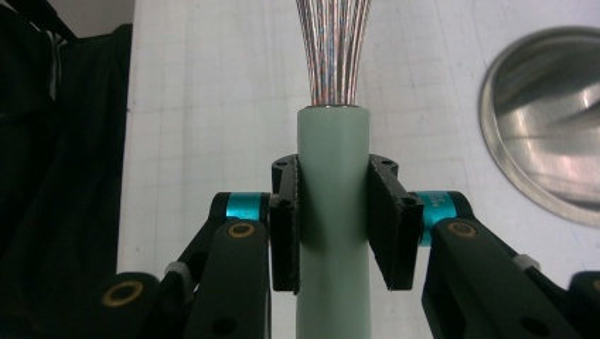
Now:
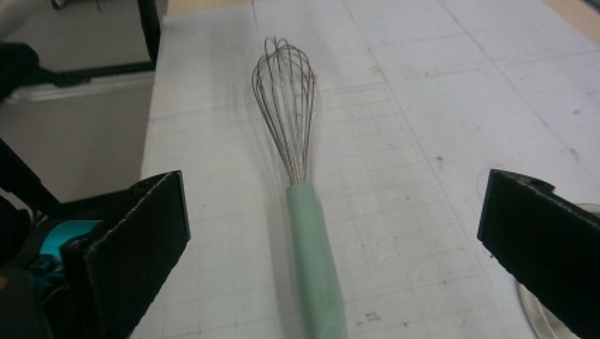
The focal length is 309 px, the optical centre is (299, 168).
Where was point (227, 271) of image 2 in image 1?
[215, 63]
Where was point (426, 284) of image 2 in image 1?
[394, 86]
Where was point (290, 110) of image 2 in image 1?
out of view
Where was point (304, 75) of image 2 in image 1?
out of view
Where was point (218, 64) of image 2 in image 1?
out of view
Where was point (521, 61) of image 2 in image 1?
out of view
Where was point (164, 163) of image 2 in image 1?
out of view
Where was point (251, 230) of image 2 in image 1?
[240, 30]
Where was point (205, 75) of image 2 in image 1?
out of view
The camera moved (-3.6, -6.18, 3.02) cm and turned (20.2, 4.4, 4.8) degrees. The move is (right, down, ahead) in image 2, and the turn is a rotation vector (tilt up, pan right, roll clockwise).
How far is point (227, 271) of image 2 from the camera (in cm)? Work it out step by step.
Match in image 1: (215, 63)
Lens distortion: small
Corrected for the turn = (215, 63) rotated by (-20.2, -4.4, -4.8) degrees = (190, 183)
Parallax in y = 183 - 271 = -88 px
Pixels from centre = 183 - 168 = 15 px
Depth = (focal length · move down - pixels from centre · move ahead) / parallax = (309 · (-6.18) - 15 · 3.02) / (-88) = (-1909.62 - 45.3) / (-88) = -1954.92 / (-88) = 22.2 cm
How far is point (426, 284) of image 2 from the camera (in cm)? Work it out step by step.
Match in image 1: (394, 86)
Lens distortion: small
Corrected for the turn = (394, 86) rotated by (-20.2, -4.4, -4.8) degrees = (363, 191)
Parallax in y = 191 - 284 = -93 px
Pixels from centre = 191 - 168 = 23 px
Depth = (focal length · move down - pixels from centre · move ahead) / parallax = (309 · (-6.18) - 23 · 3.02) / (-93) = (-1909.62 - 69.46) / (-93) = -1979.08 / (-93) = 21.3 cm
